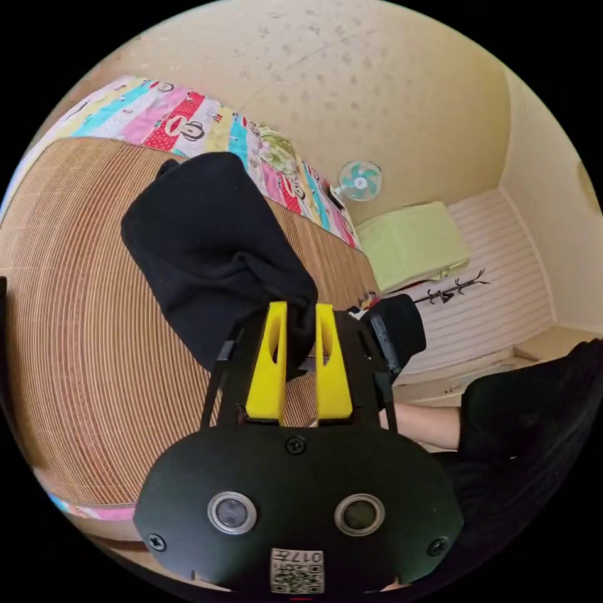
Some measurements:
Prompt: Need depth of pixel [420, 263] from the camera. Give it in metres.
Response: About 1.844 metres

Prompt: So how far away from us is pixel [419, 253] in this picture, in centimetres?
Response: About 182.7 centimetres

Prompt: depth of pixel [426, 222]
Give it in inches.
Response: About 68.8 inches

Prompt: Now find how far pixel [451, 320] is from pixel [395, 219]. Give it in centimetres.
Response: About 154.7 centimetres

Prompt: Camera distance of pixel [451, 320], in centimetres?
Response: About 192.6 centimetres

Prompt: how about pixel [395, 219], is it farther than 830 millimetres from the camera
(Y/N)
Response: Y

